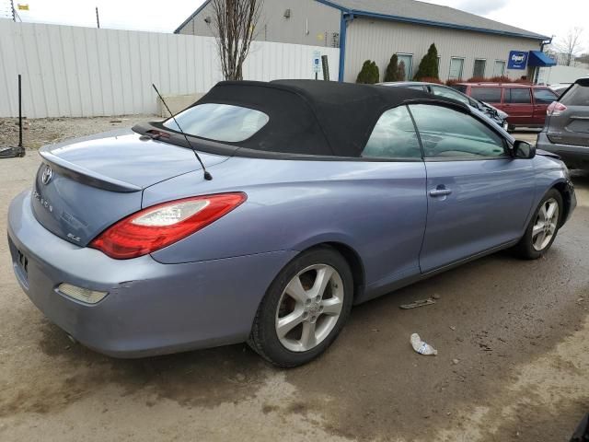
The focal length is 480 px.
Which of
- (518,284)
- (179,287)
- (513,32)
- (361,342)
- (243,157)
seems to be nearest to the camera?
(179,287)

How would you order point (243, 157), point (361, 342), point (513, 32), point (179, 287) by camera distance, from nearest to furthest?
point (179, 287), point (243, 157), point (361, 342), point (513, 32)

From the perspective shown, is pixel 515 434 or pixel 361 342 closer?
pixel 515 434

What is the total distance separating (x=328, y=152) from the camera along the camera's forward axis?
2.73 m

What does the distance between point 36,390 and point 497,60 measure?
3143 centimetres

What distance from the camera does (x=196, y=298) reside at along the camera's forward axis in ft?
7.06

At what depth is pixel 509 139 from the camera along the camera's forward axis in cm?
389

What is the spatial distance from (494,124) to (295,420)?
2.77 metres

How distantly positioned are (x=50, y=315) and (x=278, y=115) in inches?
63.0

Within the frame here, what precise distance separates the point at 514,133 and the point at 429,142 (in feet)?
47.3

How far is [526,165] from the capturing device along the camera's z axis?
13.0 feet

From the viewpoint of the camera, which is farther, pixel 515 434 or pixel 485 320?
pixel 485 320

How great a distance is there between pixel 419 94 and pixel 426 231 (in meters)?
1.02

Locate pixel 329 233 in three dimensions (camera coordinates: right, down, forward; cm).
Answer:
(19, 7, 253)

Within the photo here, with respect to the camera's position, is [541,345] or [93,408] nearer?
[93,408]

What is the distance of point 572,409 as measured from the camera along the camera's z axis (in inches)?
97.7

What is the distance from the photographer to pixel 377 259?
289cm

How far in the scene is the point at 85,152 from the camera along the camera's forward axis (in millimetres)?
2658

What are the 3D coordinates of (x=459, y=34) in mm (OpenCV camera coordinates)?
(8917, -10060, 26047)

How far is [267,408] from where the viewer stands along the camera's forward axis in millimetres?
2389

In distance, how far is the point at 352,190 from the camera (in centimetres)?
267

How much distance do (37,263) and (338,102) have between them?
6.15ft

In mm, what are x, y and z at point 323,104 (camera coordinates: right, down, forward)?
(173, -696, 2885)
